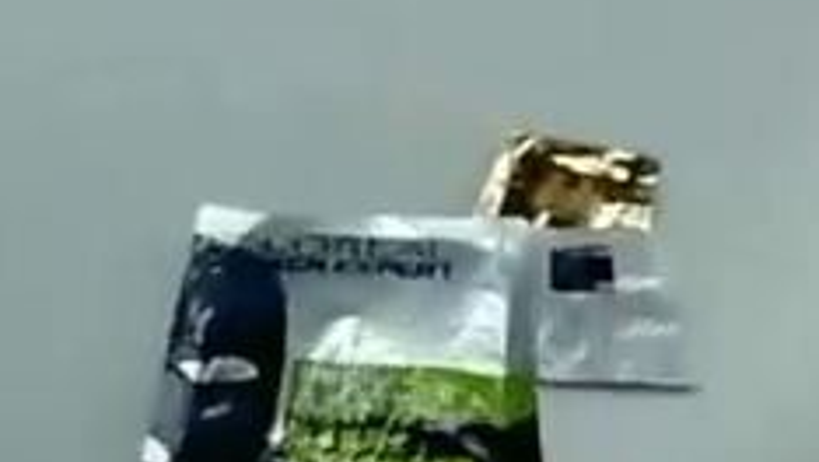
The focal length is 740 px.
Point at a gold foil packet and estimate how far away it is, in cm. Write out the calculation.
Location: (551, 183)
Edges: (490, 172), (653, 199)
Apparent span = sqrt((653 - 490)**2 + (199 - 172)**2) = 165 px
Real span ~ 6.4 cm
Depth = focal length * real span / apparent span = 740 * 6.4 / 165 = 28.7 cm
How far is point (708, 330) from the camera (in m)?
0.24
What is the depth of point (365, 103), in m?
0.31
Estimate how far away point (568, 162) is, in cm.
28.9
